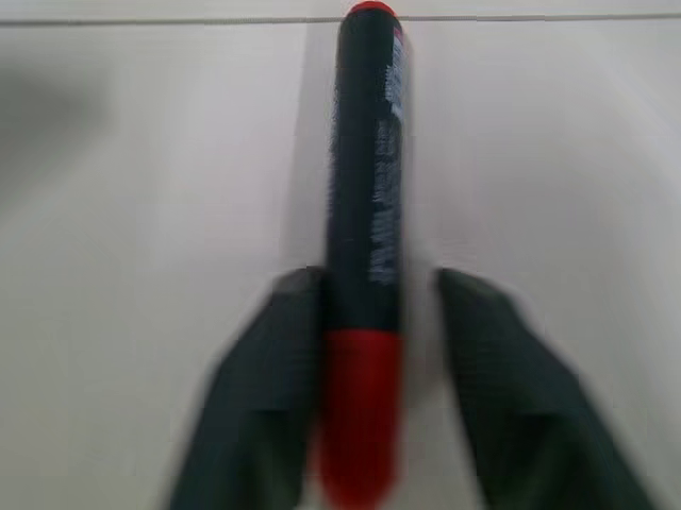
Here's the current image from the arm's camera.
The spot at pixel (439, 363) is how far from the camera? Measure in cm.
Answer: 9.6 centimetres.
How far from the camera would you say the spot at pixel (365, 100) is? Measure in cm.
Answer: 10.0 centimetres.
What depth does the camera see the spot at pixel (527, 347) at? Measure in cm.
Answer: 6.7 centimetres.
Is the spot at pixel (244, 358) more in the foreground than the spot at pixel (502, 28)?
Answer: Yes.
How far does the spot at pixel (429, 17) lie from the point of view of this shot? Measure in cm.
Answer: 13.5 centimetres.
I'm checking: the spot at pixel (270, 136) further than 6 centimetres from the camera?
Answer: Yes.
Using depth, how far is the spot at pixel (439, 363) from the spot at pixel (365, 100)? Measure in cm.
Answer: 6.4 centimetres.
